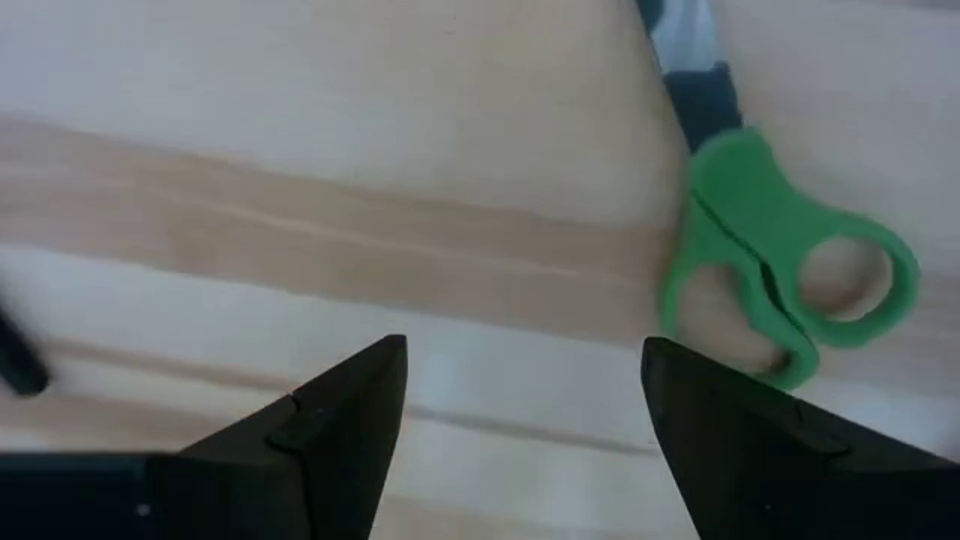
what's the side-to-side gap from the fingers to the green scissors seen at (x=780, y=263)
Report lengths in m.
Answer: 0.062 m to the right
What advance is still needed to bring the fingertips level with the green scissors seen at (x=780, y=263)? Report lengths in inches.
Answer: 0.6 in
